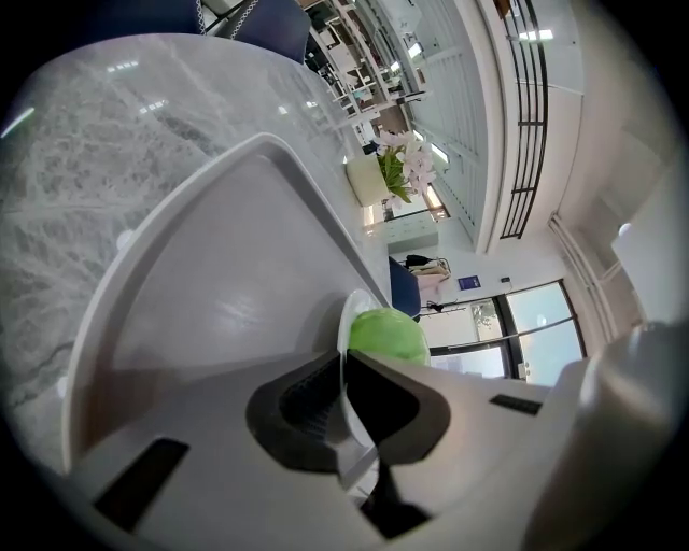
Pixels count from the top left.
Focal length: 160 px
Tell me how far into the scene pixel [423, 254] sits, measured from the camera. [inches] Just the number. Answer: 142.4
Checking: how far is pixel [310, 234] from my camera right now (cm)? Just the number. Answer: 16.1
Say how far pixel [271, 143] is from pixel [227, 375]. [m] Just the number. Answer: 0.158
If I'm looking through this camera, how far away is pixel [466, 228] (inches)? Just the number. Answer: 136.8
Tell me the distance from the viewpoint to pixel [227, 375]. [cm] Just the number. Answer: 7.0
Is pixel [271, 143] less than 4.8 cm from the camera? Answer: Nope.
